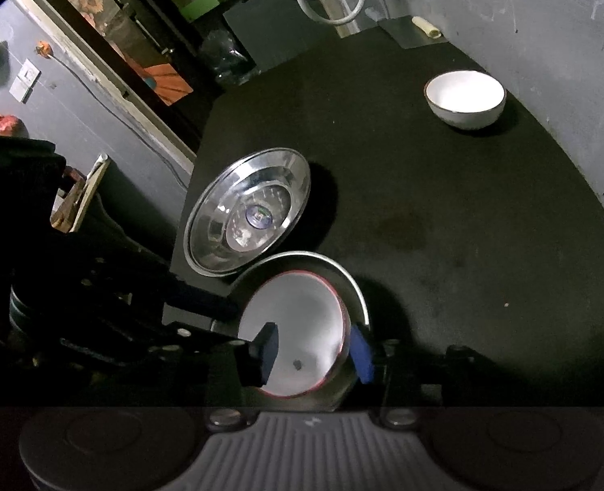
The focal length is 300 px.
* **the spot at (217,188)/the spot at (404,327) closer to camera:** the spot at (404,327)
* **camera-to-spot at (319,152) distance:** 348 millimetres
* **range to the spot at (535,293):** 165 millimetres
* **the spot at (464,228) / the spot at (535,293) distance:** 79 millimetres
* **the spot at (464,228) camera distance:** 217 millimetres
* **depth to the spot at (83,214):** 814 millimetres
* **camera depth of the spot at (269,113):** 462 millimetres
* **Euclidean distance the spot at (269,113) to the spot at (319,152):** 174 millimetres
